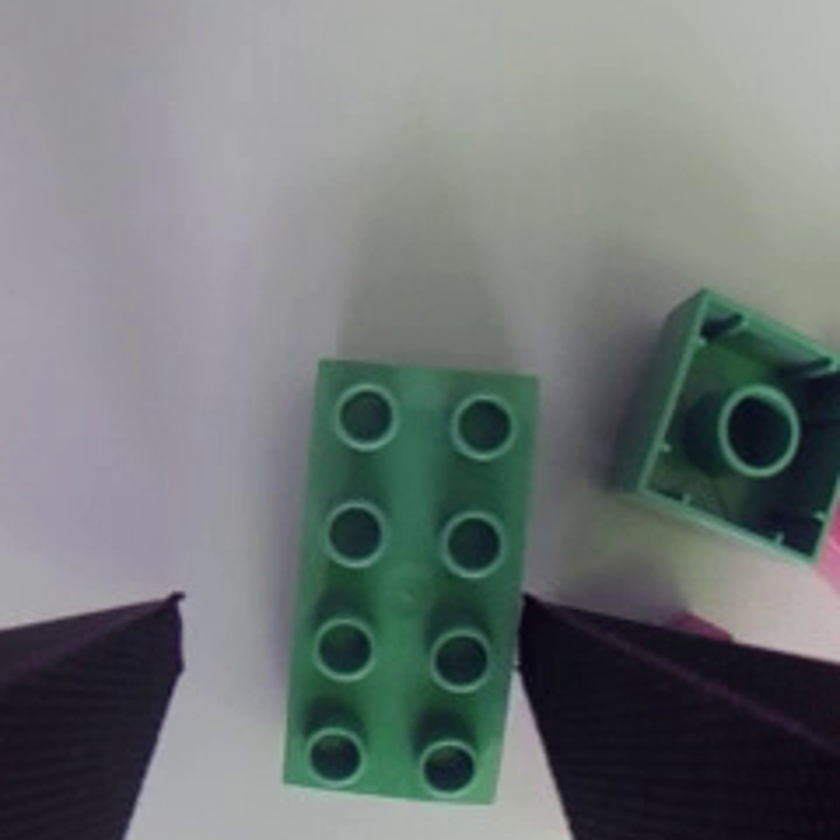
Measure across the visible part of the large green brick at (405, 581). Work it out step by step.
True size: about 3.1 cm
Edges: (297, 573), (520, 591)
Size in pixels = sqrt((520 - 297)^2 + (591 - 573)^2) = 224 px
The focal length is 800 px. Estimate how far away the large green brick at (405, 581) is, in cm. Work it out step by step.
Distance = focal length * true size / size in pixels = 800 * 3.1 / 224 = 11.1 cm
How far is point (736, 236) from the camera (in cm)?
12.8
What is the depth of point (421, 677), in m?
0.106
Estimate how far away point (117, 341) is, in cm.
13.5
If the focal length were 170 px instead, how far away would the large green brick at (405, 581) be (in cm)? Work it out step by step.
Distance = focal length * true size / size in pixels = 170 * 3.1 / 224 = 2.4 cm
